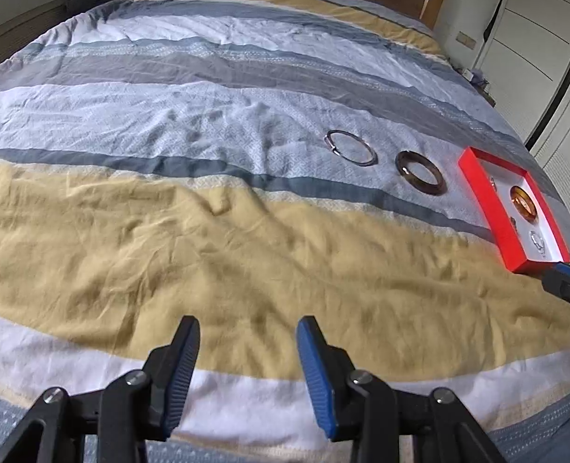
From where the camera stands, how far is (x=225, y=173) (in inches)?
10.39

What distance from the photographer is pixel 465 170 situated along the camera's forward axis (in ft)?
1.274

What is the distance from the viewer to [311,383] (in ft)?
0.287

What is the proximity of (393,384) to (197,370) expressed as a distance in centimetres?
14.0

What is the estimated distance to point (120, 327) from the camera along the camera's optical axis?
16.4 cm

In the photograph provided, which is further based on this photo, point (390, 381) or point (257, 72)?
point (257, 72)

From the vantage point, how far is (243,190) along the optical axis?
0.256 meters

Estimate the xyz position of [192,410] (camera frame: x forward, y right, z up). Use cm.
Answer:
(14.3, -5.4, -10.9)

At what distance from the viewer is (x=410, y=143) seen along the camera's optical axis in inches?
15.54

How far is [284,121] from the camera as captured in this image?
1.122 feet

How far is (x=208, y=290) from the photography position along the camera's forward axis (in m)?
0.192

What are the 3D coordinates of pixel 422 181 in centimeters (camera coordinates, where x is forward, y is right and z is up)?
(33.6, 17.7, 6.5)

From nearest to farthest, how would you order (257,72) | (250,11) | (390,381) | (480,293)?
(390,381) → (480,293) → (257,72) → (250,11)

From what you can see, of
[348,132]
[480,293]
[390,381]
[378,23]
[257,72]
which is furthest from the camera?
[378,23]

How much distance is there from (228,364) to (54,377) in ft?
0.403

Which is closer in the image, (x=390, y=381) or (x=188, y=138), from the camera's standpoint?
(x=390, y=381)

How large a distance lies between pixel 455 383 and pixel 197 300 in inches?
8.90

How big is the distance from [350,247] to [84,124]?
336 millimetres

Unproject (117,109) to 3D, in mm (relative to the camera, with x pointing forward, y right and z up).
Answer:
(303, -210, 164)

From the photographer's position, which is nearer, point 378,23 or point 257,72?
point 257,72

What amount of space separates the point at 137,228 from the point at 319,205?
163 millimetres

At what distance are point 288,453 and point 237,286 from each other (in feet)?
0.396

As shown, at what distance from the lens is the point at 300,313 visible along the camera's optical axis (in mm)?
199
